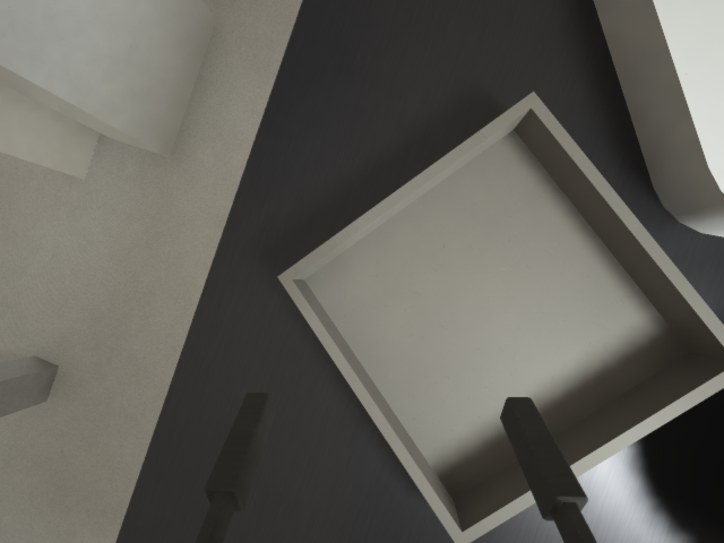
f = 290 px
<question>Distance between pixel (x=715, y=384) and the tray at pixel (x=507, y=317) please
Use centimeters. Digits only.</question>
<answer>11.2</answer>
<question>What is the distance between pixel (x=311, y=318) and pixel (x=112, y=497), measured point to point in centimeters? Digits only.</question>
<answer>149.9</answer>
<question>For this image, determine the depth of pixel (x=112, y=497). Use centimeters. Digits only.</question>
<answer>108.7</answer>
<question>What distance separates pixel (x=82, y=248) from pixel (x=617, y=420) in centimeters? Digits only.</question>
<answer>157.3</answer>
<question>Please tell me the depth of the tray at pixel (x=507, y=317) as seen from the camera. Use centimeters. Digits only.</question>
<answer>20.6</answer>
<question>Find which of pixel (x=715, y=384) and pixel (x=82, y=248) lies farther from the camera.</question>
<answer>pixel (x=82, y=248)</answer>
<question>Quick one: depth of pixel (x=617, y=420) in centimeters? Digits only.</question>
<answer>18.2</answer>
